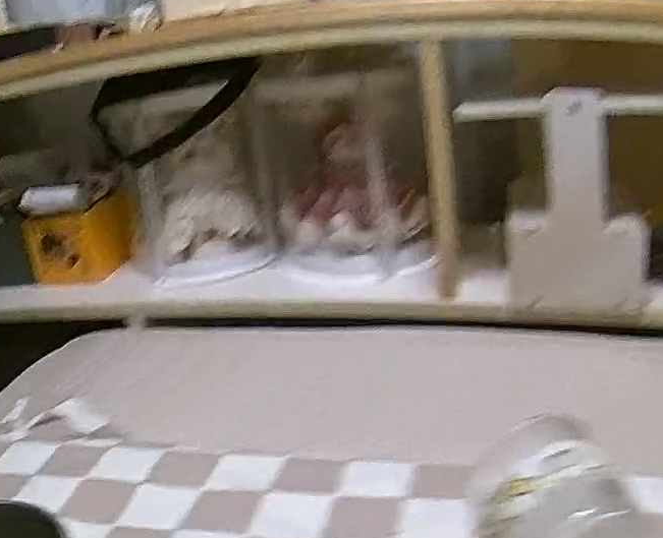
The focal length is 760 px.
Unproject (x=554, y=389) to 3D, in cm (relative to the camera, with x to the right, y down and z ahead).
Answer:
(17.9, 8.7, 58.2)

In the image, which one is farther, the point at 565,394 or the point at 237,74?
the point at 237,74

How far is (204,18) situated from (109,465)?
43.3cm

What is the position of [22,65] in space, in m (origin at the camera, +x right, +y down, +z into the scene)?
(-0.301, -0.221, 0.716)

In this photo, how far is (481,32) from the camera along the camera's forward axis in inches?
24.70

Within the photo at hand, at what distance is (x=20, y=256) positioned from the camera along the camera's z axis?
0.885 m

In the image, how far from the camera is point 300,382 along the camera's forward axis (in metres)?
0.627

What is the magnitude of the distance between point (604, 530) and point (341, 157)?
57.0 centimetres

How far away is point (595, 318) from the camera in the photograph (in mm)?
682

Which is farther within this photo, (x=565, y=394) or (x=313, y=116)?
(x=313, y=116)

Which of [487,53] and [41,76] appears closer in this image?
[41,76]

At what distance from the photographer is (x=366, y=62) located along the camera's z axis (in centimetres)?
74.1

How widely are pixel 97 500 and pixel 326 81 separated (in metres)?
0.477

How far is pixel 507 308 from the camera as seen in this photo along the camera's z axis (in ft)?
2.313

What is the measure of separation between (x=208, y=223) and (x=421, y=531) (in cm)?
53.6

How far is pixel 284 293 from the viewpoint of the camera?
2.548ft

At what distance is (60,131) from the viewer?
1039 millimetres
